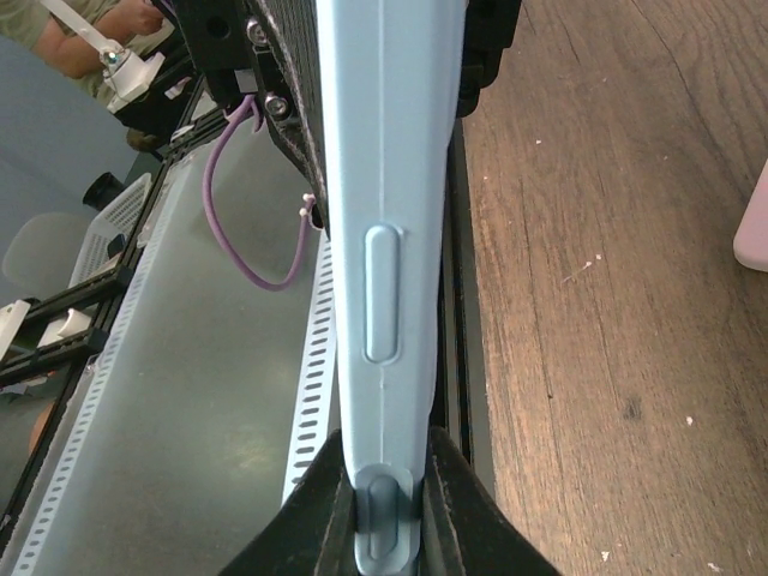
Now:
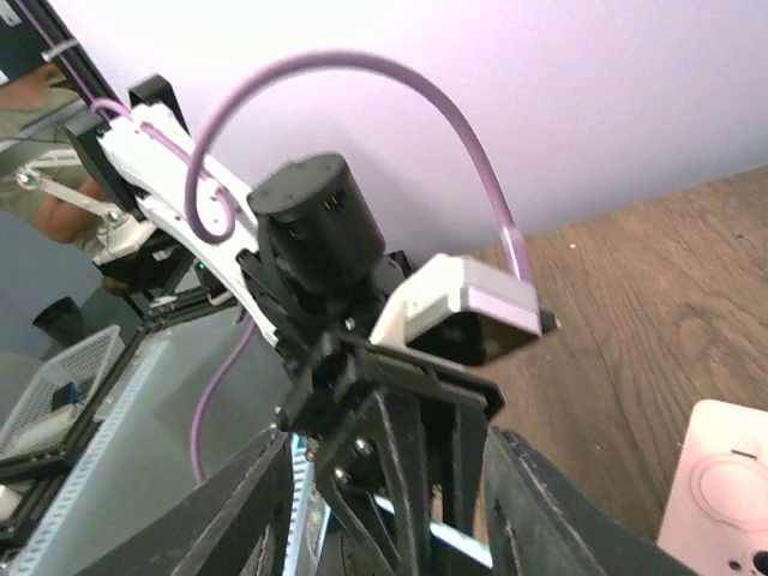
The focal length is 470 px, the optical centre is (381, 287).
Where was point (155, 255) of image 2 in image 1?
[167, 92]
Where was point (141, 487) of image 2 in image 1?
[188, 291]
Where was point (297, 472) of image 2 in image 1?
[331, 247]
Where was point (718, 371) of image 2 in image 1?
out of view
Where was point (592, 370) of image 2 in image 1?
[660, 80]
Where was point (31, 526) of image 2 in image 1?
[104, 336]
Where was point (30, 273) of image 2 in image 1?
[65, 152]
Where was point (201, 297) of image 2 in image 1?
[217, 118]
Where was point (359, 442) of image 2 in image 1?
hidden
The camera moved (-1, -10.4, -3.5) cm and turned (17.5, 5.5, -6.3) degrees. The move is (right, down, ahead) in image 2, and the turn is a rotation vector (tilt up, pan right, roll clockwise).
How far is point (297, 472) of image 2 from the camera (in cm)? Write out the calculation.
Same point in image 1: (331, 247)
Lens distortion: small
Corrected for the turn = (331, 247) rotated by (-17.5, -5.5, 6.3) degrees = (280, 385)
Disparity in y = 385 - 472 = -87 px
Pixels from centre = 385 - 287 = 98 px
Depth = (focal length × move down - pixels from centre × move ahead) / disparity = (470 × (-10.4) - 98 × (-3.5)) / (-87) = (-4888 - (-343)) / (-87) = -4545 / (-87) = 52.2 cm
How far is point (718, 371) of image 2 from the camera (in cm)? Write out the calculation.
Same point in image 1: out of view, so can't triangulate
Depth ≈ 41.2 cm
